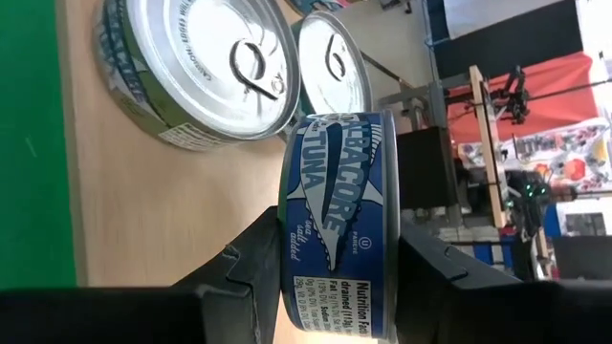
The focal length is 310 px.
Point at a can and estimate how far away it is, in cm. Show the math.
Position in the image: (338, 195)
Opposite edges: (281, 225), (399, 225)
Apparent span = 399 − 281 = 118 px
True span ≈ 3.2 cm
Distance = focal length × true span / apparent span = 310 × 3.2 / 118 = 8.4 cm
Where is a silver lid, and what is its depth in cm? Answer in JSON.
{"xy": [335, 75], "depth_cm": 19.6}
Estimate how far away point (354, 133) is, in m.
0.091
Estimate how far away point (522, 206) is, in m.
2.673
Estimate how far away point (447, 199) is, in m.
2.209
